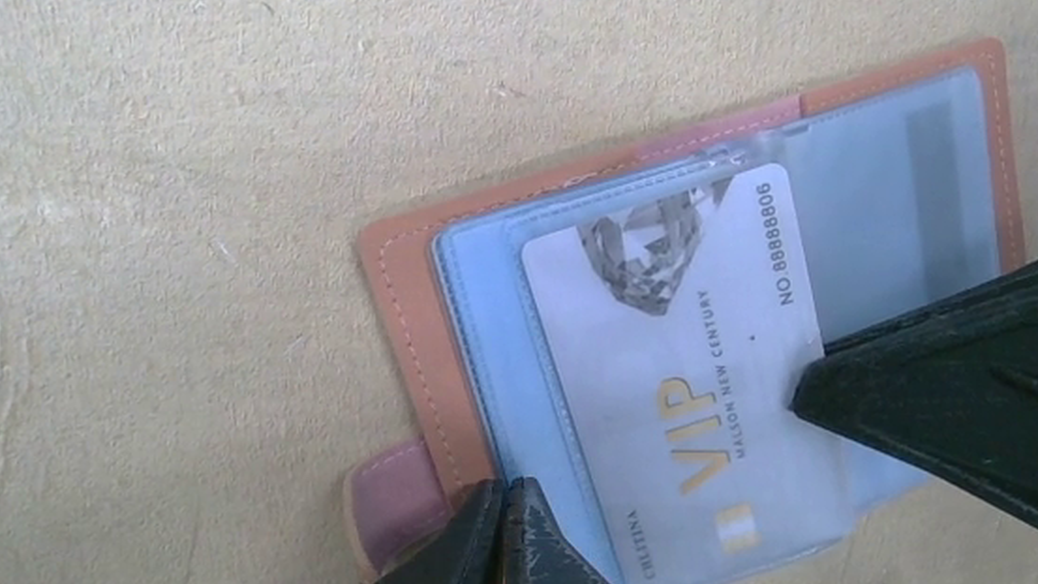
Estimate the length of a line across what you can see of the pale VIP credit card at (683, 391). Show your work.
Real span ≈ 5.5 cm
Edge pixels: (574, 425), (821, 349)
Apparent span = √((821 - 574)² + (425 - 349)²) = 258 px
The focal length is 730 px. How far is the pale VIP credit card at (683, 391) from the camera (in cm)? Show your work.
Distance from the camera = focal length × real span / apparent span = 730 × 5.5 / 258 = 15.6 cm
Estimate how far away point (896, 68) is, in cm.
17.2
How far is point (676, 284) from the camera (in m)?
0.146
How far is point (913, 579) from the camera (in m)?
0.205
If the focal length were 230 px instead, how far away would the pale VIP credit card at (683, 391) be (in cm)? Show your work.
Distance from the camera = focal length × real span / apparent span = 230 × 5.5 / 258 = 4.9 cm
